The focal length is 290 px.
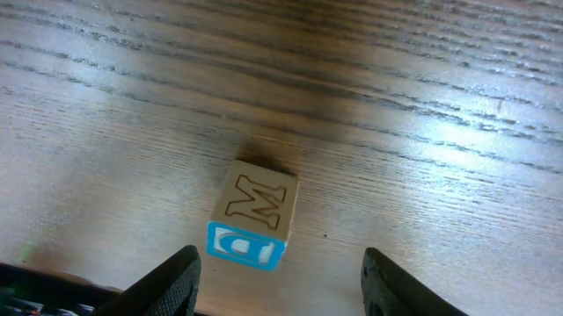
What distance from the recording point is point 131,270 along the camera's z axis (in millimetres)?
263

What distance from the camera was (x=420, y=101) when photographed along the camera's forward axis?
8.4 cm

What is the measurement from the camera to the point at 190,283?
0.282ft

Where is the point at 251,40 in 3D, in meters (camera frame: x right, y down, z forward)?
(-0.008, -0.033, 0.081)

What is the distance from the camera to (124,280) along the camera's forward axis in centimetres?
29.4

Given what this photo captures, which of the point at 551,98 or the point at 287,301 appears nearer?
the point at 551,98

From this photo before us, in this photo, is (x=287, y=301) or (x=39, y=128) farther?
(x=287, y=301)

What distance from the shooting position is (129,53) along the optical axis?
0.093 metres

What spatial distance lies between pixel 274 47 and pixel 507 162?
0.085 m

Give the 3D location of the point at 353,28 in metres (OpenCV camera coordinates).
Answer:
(0.019, -0.033, 0.074)

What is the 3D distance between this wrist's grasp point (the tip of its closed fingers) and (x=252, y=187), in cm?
3.0

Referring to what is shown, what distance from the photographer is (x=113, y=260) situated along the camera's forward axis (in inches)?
9.92

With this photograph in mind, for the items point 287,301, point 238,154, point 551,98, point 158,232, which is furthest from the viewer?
point 287,301

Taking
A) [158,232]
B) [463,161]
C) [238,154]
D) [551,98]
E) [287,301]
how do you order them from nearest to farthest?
[551,98] → [463,161] → [238,154] → [158,232] → [287,301]

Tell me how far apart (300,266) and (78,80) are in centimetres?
15.3

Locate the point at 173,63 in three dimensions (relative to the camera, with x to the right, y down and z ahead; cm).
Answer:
(-3.4, -3.0, 9.2)

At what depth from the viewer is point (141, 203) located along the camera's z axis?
6.47 inches

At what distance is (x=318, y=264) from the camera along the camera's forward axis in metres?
0.175

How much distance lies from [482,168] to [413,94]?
0.041m

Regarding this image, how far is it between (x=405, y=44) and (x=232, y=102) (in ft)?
0.183

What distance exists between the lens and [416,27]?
7.1cm

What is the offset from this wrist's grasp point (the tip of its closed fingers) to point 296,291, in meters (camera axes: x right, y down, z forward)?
(0.014, 0.068, 0.121)

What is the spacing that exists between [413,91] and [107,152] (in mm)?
133

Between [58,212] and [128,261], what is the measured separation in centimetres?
7.3

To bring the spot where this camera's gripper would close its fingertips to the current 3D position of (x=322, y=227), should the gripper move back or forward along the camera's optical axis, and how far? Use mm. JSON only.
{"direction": "forward", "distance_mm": 50}

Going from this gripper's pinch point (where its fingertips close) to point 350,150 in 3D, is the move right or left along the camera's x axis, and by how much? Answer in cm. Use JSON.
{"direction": "right", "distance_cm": 2.6}

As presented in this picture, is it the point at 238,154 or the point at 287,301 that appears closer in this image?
the point at 238,154
